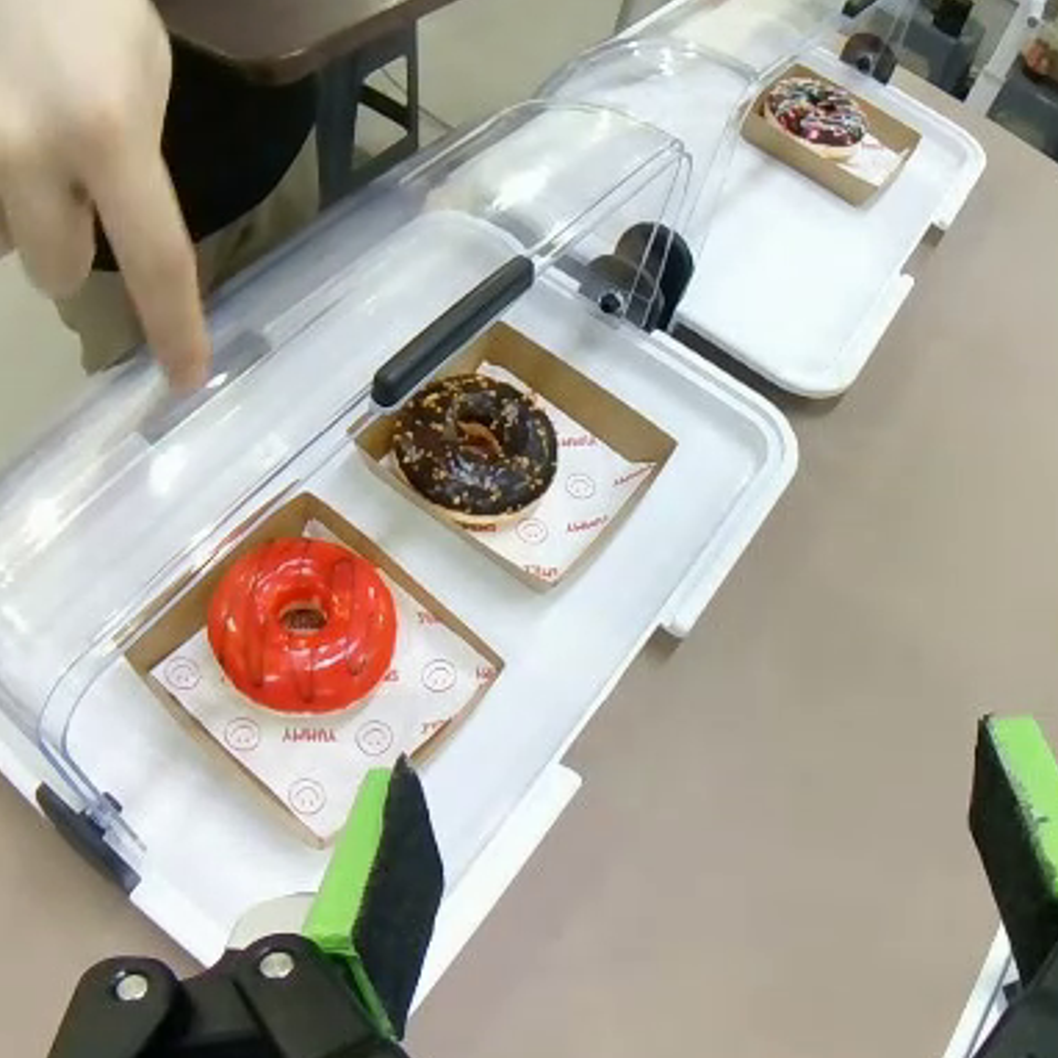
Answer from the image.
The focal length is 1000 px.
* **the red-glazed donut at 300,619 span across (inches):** 3.7
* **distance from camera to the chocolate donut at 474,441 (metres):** 0.591
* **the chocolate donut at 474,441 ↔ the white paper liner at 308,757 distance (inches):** 8.5
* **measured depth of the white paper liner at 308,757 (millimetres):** 459
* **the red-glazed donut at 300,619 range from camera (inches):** 19.3
